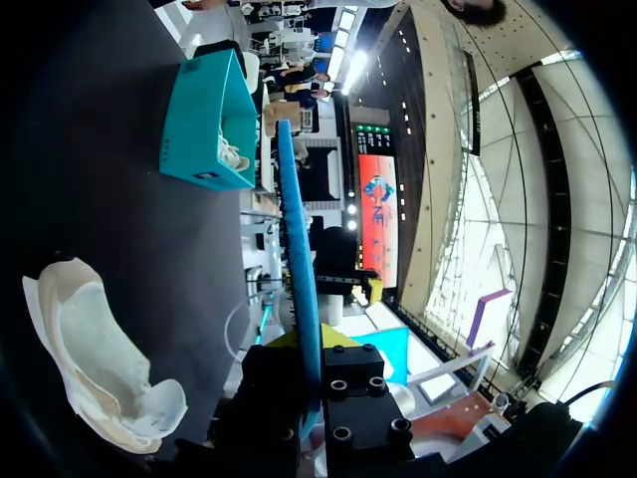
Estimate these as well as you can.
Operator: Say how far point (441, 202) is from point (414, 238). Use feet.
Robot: 4.8 feet
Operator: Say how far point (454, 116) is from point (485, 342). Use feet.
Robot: 18.4 feet
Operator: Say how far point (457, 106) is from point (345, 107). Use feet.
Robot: 12.5 feet
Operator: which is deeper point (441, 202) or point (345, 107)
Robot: point (345, 107)
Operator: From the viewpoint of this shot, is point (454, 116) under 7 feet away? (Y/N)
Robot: N
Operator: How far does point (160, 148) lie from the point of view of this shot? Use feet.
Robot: 1.0 feet
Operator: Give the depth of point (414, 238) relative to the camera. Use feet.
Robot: 20.1 feet
